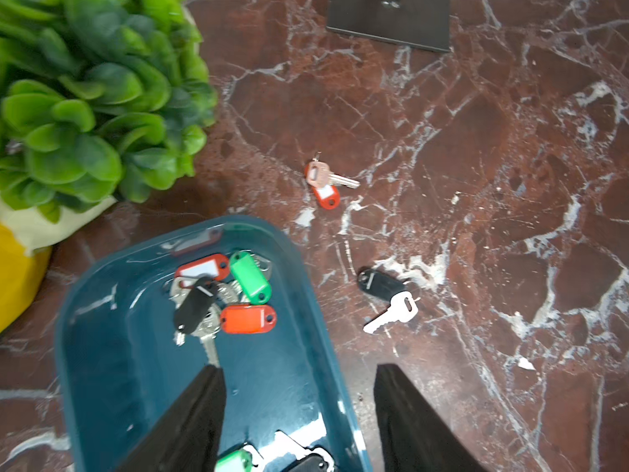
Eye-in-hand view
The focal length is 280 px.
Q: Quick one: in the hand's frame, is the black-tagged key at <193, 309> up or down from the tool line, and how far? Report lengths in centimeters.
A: Move the gripper 8.4 centimeters down.
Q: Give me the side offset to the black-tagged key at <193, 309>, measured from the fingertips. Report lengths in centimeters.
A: It comes to 9.0 centimeters left.
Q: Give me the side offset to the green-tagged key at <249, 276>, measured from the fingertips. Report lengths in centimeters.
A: It comes to 4.4 centimeters left.
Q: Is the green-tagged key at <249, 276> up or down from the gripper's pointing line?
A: It's down.
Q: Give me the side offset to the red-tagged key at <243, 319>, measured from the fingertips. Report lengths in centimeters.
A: It comes to 4.8 centimeters left.
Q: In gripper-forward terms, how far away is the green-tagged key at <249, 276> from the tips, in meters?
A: It's 0.138 meters.
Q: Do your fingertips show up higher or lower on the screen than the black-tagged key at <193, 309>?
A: In the photo, the fingertips appear lower than the black-tagged key at <193, 309>.
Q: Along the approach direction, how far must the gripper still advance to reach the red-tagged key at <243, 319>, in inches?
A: I'd say 4.7 inches.
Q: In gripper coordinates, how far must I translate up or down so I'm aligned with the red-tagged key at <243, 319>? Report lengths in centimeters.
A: It's 9.4 centimeters down in the gripper's frame.
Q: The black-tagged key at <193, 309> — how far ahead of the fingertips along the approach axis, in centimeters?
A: The black-tagged key at <193, 309>: 12.0 centimeters.
